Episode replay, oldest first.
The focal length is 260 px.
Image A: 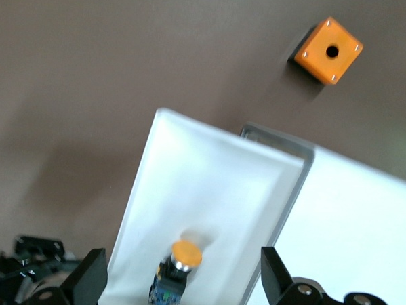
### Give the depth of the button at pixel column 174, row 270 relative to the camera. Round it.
30 cm

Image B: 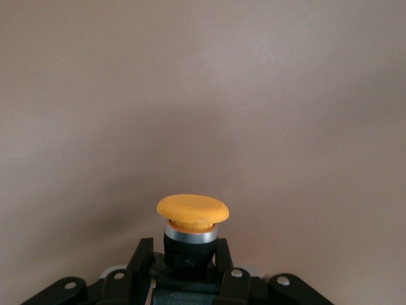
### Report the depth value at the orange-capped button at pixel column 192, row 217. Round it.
14 cm

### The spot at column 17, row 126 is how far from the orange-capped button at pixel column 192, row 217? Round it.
37 cm

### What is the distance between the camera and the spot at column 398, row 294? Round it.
46 cm

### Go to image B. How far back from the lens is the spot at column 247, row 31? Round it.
36 cm

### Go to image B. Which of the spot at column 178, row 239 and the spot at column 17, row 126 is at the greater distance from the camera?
The spot at column 17, row 126

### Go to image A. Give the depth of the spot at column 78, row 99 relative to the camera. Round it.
48 cm

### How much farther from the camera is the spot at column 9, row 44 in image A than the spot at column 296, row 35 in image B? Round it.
9 cm

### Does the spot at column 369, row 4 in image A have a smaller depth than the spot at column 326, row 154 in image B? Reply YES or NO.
NO

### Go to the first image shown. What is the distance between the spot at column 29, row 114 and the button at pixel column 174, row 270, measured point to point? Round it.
40 cm

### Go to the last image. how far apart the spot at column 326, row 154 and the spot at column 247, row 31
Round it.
22 cm

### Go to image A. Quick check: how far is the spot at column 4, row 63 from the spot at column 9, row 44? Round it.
3 cm

